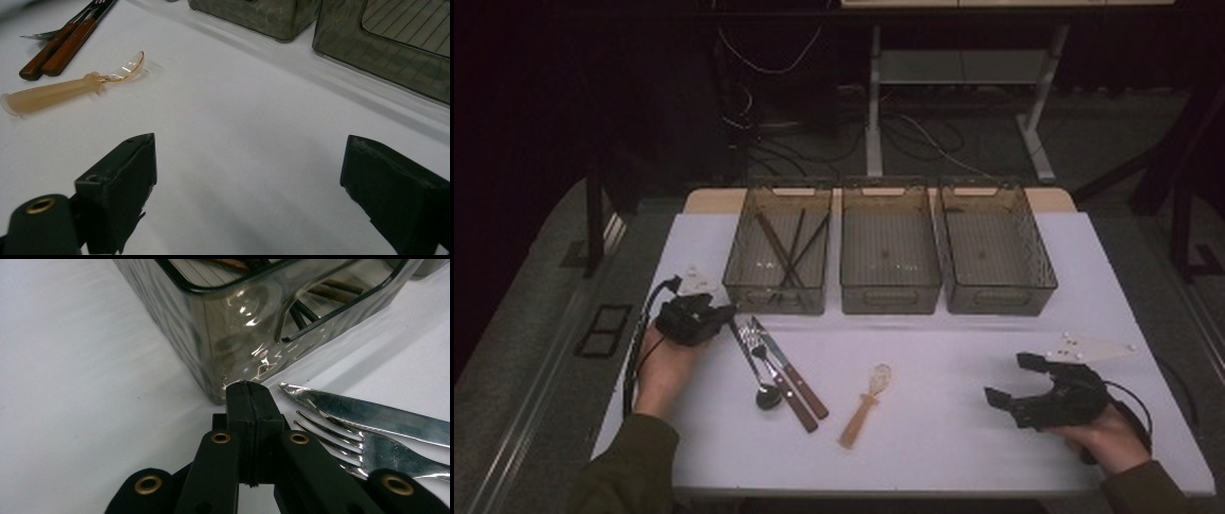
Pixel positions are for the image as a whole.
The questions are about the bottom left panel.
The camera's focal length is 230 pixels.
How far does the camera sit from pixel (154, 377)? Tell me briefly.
Pixel (154, 377) sits 14.1 cm from the camera.
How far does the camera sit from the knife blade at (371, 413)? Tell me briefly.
The knife blade at (371, 413) sits 12.0 cm from the camera.
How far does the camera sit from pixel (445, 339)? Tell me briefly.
Pixel (445, 339) sits 14.8 cm from the camera.
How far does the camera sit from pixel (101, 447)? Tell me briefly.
Pixel (101, 447) sits 12.2 cm from the camera.
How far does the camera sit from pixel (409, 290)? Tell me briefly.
Pixel (409, 290) sits 17.0 cm from the camera.
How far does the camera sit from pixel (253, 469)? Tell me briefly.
Pixel (253, 469) sits 7.8 cm from the camera.
